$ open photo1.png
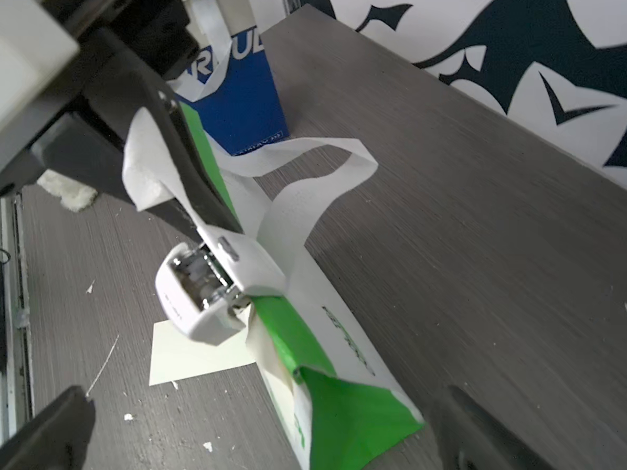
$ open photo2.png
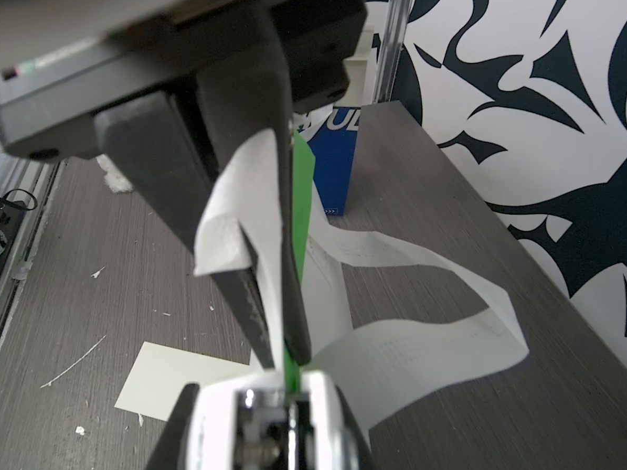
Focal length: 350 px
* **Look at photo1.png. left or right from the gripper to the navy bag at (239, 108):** left
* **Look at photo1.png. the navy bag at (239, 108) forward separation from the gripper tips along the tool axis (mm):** 426
